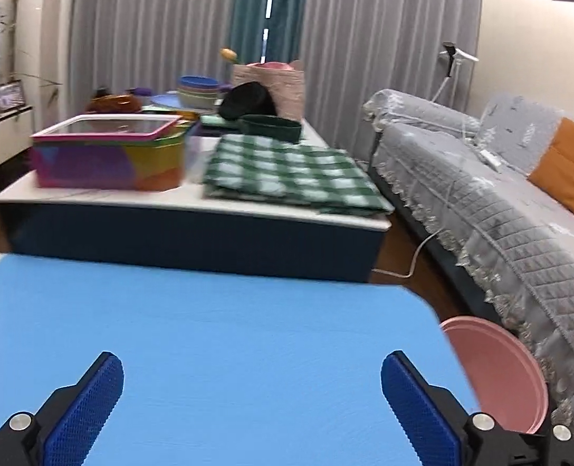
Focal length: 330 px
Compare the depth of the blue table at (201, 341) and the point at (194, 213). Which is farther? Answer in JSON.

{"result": "point at (194, 213)"}

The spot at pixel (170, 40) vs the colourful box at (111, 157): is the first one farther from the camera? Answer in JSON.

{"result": true}

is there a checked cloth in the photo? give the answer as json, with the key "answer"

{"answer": "yes"}

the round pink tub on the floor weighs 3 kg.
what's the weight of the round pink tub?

the round pink tub weighs 3 kg.

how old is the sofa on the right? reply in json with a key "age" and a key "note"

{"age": null, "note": "can't tell the sofa's age from a photo"}

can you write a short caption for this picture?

gripper over a blue table in a living space

